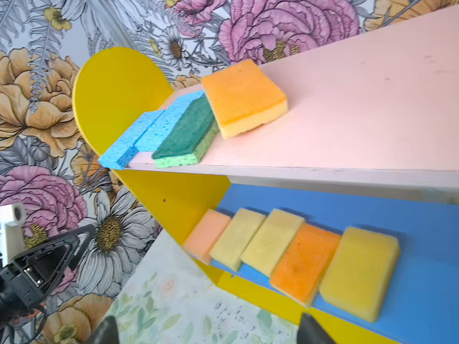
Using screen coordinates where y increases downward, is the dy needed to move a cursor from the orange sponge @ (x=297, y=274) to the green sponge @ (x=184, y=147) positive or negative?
Negative.

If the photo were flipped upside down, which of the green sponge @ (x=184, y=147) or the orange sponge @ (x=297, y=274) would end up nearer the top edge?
The orange sponge.

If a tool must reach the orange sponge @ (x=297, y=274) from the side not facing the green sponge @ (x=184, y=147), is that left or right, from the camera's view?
Right.

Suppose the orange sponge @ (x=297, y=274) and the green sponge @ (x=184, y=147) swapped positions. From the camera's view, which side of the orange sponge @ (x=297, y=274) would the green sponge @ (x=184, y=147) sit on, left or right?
Right.

